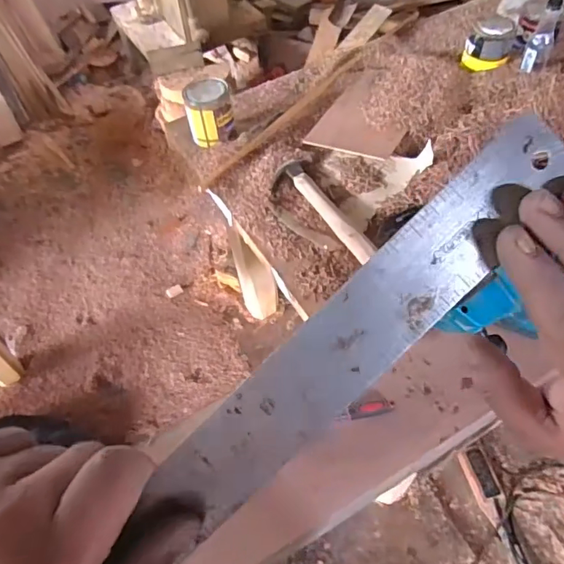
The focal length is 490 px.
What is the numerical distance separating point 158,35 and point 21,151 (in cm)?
85.2

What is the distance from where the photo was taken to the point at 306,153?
1.070 metres

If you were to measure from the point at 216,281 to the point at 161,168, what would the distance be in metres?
0.695

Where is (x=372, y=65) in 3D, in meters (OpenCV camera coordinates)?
(0.233, -0.561, 1.274)

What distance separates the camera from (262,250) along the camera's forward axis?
0.966m

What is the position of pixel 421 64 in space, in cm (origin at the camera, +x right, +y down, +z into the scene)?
(34.5, -53.9, 121.7)

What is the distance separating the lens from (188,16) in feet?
6.940

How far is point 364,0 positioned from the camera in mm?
2498

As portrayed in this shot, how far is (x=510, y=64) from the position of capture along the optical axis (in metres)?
1.209

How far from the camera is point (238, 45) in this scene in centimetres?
266.2

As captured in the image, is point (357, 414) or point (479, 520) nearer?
point (357, 414)

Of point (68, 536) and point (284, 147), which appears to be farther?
point (284, 147)

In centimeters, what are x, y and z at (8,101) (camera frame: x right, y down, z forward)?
(-131.5, -86.9, 236.2)

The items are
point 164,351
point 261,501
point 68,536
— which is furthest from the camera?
point 164,351

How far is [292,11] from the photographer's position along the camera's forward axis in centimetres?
261.8

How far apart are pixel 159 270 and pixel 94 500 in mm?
1751

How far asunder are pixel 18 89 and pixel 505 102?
89.31 inches

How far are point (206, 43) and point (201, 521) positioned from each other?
227.2 centimetres

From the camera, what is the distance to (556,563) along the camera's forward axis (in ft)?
4.287

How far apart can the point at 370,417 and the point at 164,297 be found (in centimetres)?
127.8

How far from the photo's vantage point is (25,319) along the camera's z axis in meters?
1.774

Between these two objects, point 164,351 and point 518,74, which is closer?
point 518,74

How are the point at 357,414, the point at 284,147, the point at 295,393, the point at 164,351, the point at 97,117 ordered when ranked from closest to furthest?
the point at 295,393 < the point at 357,414 < the point at 284,147 < the point at 164,351 < the point at 97,117
